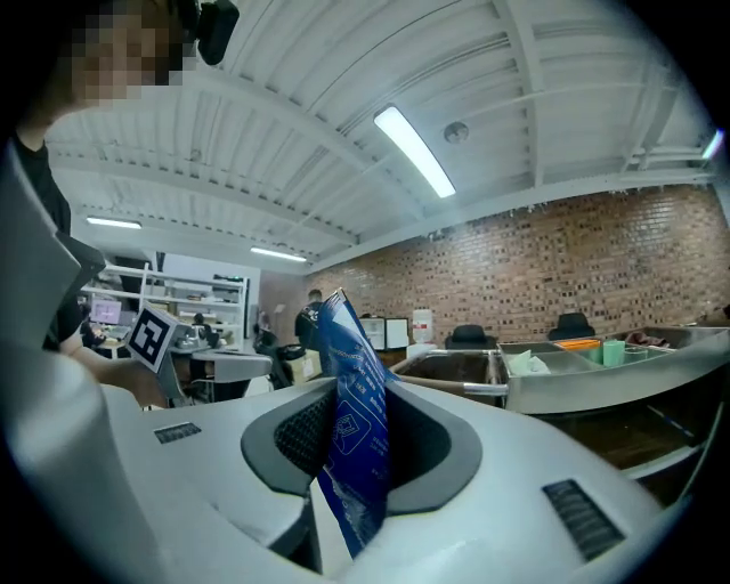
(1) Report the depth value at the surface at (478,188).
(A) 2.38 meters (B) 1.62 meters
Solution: (A)
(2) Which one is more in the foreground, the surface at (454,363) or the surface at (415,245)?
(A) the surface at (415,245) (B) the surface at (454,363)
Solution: (B)
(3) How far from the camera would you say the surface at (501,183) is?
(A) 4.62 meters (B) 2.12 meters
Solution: (B)
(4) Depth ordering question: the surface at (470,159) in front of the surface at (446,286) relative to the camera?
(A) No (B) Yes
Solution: (B)
